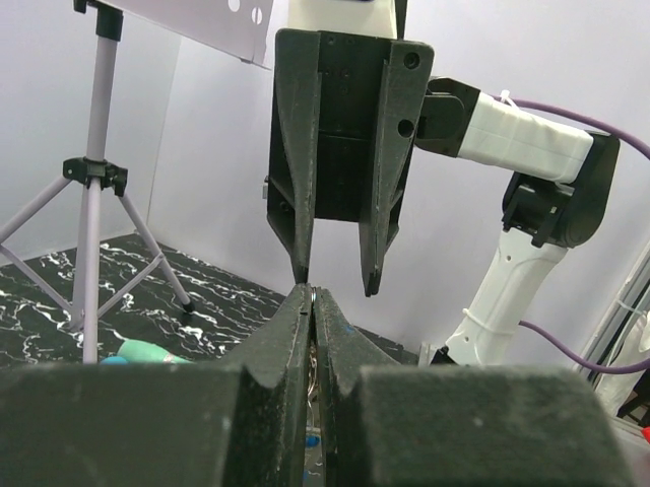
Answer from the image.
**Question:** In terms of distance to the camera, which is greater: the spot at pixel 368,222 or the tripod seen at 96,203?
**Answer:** The tripod seen at 96,203

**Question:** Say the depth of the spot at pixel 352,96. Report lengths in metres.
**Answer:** 0.202 metres

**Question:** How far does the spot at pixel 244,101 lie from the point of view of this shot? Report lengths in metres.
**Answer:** 0.879 metres

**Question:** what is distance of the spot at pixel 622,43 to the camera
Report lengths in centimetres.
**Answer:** 64.3 centimetres

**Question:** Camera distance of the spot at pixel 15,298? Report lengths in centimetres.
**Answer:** 61.8 centimetres

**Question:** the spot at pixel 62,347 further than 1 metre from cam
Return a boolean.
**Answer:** False

